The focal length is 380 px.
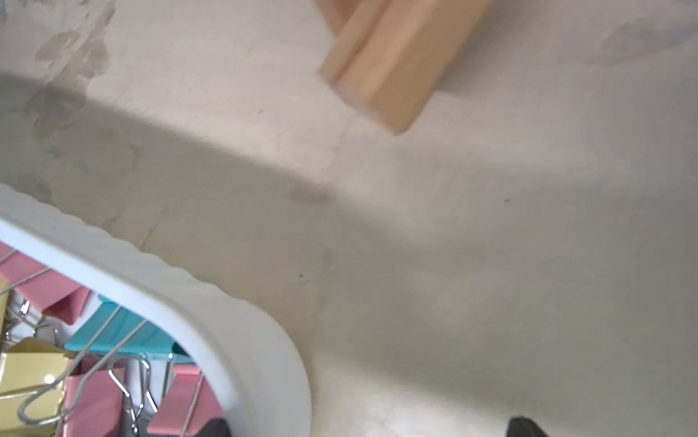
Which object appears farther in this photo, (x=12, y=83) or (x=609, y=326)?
(x=12, y=83)

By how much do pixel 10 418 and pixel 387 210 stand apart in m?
0.186

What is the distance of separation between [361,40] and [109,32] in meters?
0.163

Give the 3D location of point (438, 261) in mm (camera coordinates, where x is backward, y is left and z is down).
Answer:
(-145, -35, 15)

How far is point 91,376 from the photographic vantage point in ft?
0.542

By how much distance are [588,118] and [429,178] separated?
6.1cm

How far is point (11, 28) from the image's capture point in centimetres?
22.2

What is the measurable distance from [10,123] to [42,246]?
5.89 inches

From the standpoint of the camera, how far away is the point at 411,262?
5.83 inches

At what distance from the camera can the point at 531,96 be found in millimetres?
142

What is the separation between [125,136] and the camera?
0.194 metres

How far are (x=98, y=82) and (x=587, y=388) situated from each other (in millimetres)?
253

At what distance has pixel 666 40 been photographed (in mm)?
131

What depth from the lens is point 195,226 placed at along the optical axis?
7.00 inches

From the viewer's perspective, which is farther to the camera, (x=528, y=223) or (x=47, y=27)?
(x=47, y=27)

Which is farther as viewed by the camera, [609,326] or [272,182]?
[272,182]

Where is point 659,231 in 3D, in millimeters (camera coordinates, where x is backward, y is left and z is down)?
(-126, -109, 4)

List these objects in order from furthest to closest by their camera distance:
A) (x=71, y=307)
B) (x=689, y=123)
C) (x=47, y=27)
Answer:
(x=47, y=27), (x=71, y=307), (x=689, y=123)

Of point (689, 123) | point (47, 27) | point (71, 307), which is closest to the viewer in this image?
point (689, 123)

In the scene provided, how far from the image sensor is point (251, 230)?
16.9cm

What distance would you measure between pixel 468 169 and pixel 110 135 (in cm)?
17.4

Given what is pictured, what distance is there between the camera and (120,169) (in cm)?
19.3

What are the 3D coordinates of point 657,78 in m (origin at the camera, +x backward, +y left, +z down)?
(-0.130, -0.111, -0.047)
